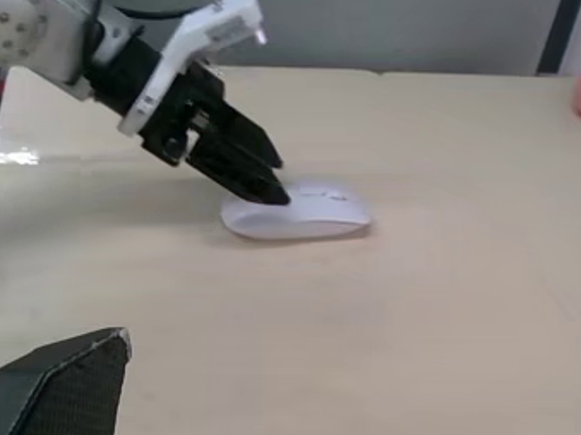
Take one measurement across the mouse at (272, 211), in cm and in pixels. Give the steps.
Physical span ≈ 10.8 cm
Opposite edges: (221, 211), (367, 211)
Apparent span = 367 - 221 = 146 px
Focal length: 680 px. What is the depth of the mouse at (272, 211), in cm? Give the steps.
Depth = focal length * physical span / apparent span = 680 * 10.8 / 146 = 50.3 cm
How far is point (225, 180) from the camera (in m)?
0.467
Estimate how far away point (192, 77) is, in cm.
42.4
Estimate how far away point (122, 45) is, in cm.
41.4
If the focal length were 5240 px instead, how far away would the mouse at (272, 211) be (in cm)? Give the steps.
Depth = focal length * physical span / apparent span = 5240 * 10.8 / 146 = 387.6 cm
